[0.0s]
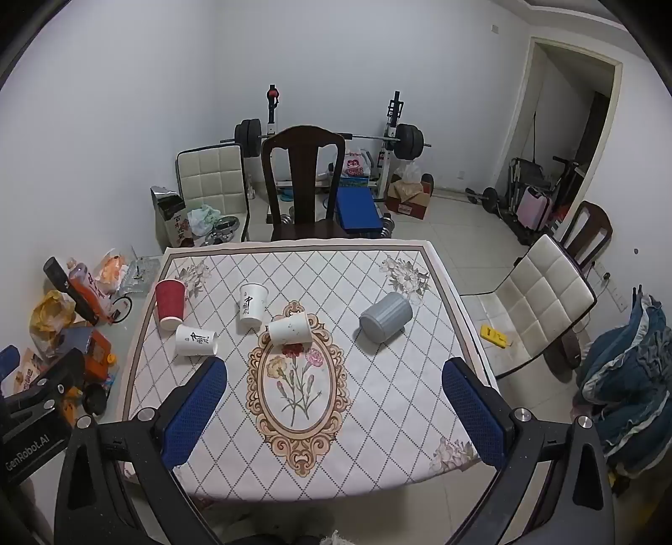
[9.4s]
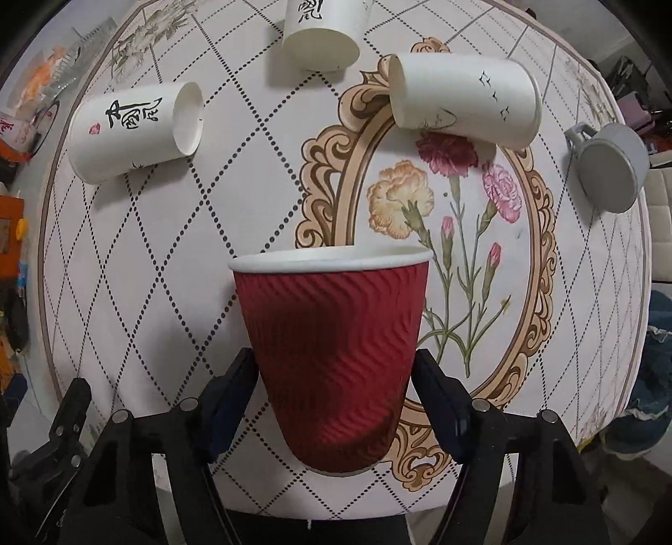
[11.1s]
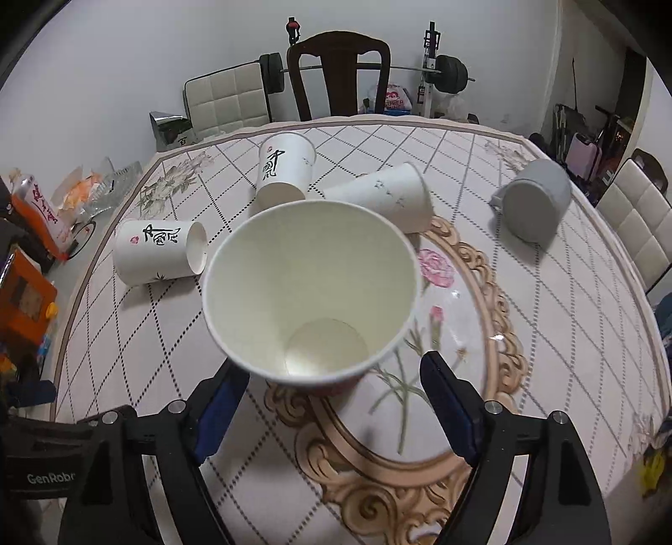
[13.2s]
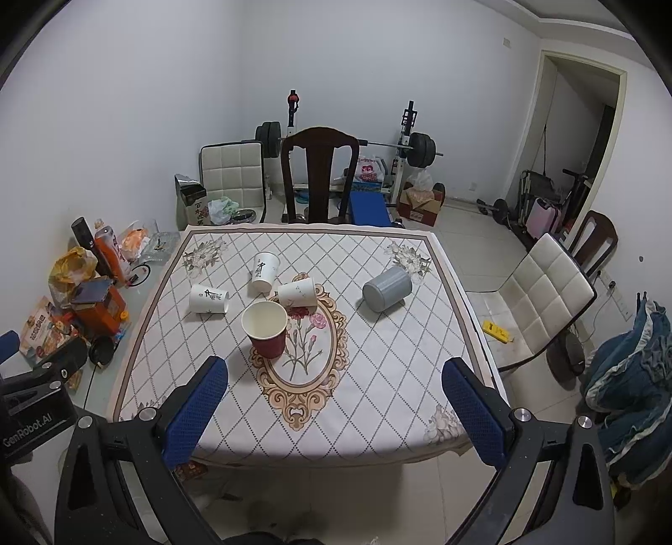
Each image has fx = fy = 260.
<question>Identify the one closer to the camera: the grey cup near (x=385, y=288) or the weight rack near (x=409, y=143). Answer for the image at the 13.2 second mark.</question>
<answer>Going with the grey cup.</answer>
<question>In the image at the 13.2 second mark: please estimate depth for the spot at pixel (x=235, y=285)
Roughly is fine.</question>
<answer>Its depth is about 0.65 metres.</answer>
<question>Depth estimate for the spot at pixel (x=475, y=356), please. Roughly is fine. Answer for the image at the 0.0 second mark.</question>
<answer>Estimated at 0.56 metres.</answer>
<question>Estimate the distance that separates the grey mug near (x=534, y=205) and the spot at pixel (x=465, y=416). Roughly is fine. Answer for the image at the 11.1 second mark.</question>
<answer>About 0.25 metres apart.</answer>
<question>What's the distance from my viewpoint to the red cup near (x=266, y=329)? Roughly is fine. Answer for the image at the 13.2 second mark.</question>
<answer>That's 0.46 metres.</answer>
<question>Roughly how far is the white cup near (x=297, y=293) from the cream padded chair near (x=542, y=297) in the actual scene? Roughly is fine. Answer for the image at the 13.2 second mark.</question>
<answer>Just about 1.01 metres.</answer>
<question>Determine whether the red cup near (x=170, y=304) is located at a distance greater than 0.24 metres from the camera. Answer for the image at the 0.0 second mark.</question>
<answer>yes</answer>
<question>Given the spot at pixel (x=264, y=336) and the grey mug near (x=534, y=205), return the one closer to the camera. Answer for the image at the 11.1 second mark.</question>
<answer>It's the spot at pixel (x=264, y=336).</answer>
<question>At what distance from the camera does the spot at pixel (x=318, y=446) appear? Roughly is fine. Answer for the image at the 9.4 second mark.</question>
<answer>Roughly 0.09 metres from the viewpoint.</answer>
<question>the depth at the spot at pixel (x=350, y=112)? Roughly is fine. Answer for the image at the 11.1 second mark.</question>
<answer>Estimated at 0.90 metres.</answer>
